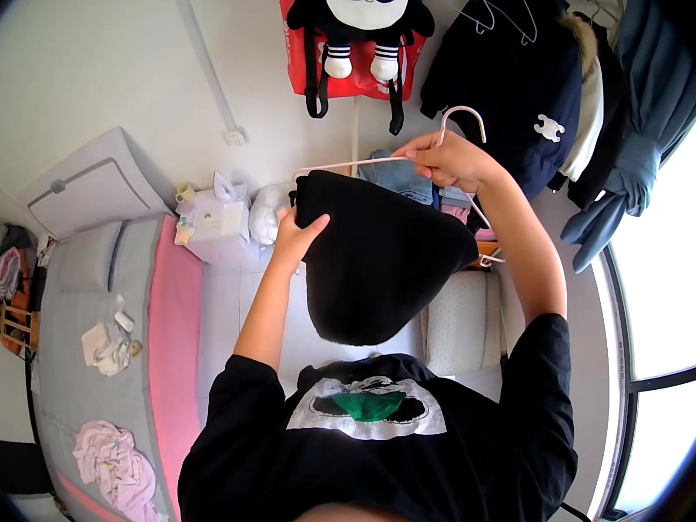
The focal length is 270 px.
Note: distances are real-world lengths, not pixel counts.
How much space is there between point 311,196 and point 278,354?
26.6cm

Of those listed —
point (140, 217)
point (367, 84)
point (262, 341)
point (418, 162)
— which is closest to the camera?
point (418, 162)

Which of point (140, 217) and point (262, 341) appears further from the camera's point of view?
point (140, 217)

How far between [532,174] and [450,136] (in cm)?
35.2

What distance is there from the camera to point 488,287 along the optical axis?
1.36 m

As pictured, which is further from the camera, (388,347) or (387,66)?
(388,347)

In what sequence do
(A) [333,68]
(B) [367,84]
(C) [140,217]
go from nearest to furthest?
(A) [333,68], (B) [367,84], (C) [140,217]

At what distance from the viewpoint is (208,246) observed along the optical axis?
4.296 ft

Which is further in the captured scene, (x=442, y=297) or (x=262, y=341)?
(x=442, y=297)

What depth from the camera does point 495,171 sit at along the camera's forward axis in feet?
0.88

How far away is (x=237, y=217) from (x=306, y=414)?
1193 mm

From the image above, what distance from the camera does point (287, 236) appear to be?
15.89 inches

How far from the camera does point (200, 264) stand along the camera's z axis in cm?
145.8

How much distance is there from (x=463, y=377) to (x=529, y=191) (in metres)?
1.13

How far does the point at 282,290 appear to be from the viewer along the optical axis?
0.41 meters

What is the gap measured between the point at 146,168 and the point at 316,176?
1.21 meters

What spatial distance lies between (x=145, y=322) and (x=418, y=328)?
1.46m

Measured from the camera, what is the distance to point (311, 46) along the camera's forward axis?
44.1cm

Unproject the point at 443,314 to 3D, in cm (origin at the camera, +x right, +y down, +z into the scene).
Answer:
(51.0, 28.3, 133.4)

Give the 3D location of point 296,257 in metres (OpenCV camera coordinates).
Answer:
(-0.080, -0.005, 0.407)

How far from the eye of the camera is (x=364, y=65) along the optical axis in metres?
0.48

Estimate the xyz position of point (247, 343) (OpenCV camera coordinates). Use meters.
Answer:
(-0.155, 0.130, 0.383)

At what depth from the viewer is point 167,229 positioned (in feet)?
3.90
